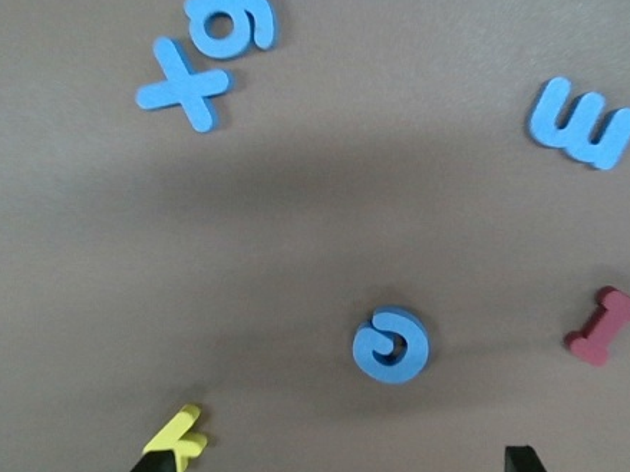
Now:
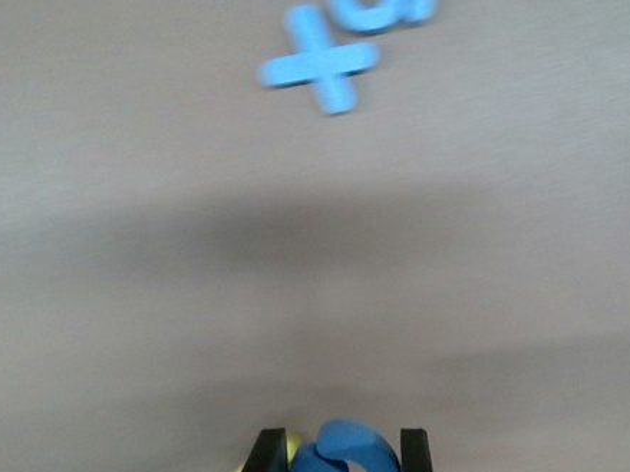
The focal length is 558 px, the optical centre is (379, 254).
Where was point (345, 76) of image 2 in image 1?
[207, 99]
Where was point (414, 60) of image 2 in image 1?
[268, 82]
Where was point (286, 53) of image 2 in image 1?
[155, 80]
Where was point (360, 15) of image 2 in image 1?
[214, 44]
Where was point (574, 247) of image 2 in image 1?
[421, 241]
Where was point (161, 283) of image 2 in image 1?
[74, 281]
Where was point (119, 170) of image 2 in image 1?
[28, 186]
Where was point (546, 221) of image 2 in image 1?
[394, 219]
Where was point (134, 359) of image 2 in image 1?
[60, 345]
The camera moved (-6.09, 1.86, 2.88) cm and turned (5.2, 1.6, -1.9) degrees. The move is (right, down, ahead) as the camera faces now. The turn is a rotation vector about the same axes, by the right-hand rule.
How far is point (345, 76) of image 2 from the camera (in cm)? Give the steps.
Match in image 1: (207, 99)
Lens distortion: small
Corrected for the turn = (207, 99) rotated by (-5.2, -1.6, 1.9) degrees = (198, 145)
Disparity in x = 198 - 345 = -147 px
Pixels from centre = 198 - 379 = -181 px
Depth = (focal length * move right - pixels from centre * move ahead) / disparity = (558 * (-6.09) - (-181) * 2.88) / (-147) = (-3398.22 - (-521.28)) / (-147) = -2876.94 / (-147) = 19.6 cm
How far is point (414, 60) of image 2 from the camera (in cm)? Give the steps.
Match in image 1: (268, 82)
Lens distortion: small
Corrected for the turn = (268, 82) rotated by (-5.2, -1.6, 1.9) degrees = (259, 132)
Disparity in x = 259 - 414 = -155 px
Pixels from centre = 259 - 379 = -120 px
Depth = (focal length * move right - pixels from centre * move ahead) / disparity = (558 * (-6.09) - (-120) * 2.88) / (-155) = (-3398.22 - (-345.6)) / (-155) = -3052.62 / (-155) = 19.7 cm
